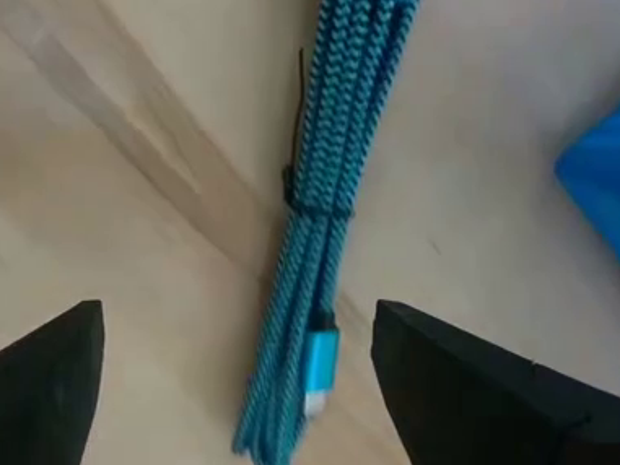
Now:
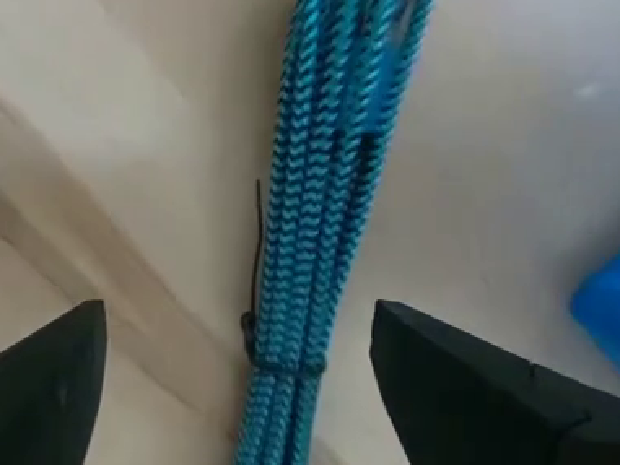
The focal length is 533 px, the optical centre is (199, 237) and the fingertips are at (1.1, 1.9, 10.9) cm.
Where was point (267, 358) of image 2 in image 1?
[304, 203]
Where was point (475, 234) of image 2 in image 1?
[481, 103]
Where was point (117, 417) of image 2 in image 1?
[165, 270]
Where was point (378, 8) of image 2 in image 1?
out of view
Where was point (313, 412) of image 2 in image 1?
[341, 249]
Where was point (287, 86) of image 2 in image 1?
out of view
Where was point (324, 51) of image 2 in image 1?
out of view
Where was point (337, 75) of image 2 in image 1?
out of view
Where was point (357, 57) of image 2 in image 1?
out of view
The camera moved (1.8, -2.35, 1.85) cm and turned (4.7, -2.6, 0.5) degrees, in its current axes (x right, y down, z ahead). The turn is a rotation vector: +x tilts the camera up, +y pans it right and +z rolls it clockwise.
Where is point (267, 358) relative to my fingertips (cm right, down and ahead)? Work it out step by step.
In image 1: (304, 203)
Lens distortion: small
With the camera's turn undone = (304, 203) rotated by (-4.7, 2.6, -0.5) degrees = (329, 246)
Disparity in y = 246 - 358 = -112 px
Pixels from centre = 246 - 237 = 9 px
Depth = (focal length * move down - pixels from centre * move ahead) / disparity = (533 * (-2.35) - 9 * 1.85) / (-112) = (-1252.55 - 16.65) / (-112) = -1269.2 / (-112) = 11.3 cm
Right of the camera = (x - centre x) * depth / focal length = (267 - 199) * 11.3 / 533 = 1.4 cm
Down from the camera = (y - centre y) * depth / focal length = (358 - 237) * 11.3 / 533 = 2.6 cm
Offset = (right, down, depth) - fingertips = (1.4, 2.6, 11.3) - (1.1, 1.9, 10.9) = (0.3, 0.7, 0.4) cm
Would closing now pinch that exact spot? yes
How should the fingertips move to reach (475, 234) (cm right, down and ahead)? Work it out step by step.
In image 1: (481, 103)
Lens distortion: small
With the camera's turn undone = (481, 103) rotated by (-4.7, 2.6, -0.5) degrees = (506, 143)
Disparity in y = 143 - 234 = -91 px
Pixels from centre = 143 - 237 = -94 px
Depth = (focal length * move down - pixels from centre * move ahead) / disparity = (533 * (-2.35) - (-94) * 1.85) / (-91) = (-1252.55 - (-173.9)) / (-91) = -1078.65 / (-91) = 11.9 cm
Right of the camera = (x - centre x) * depth / focal length = (475 - 199) * 11.9 / 533 = 6.2 cm
Down from the camera = (y - centre y) * depth / focal length = (234 - 237) * 11.9 / 533 = -0.1 cm
Offset = (right, down, depth) - fingertips = (6.2, -0.1, 11.9) - (1.1, 1.9, 10.9) = (5.1, -2.0, 1.0) cm
Would closing now pinch that exact spot? no
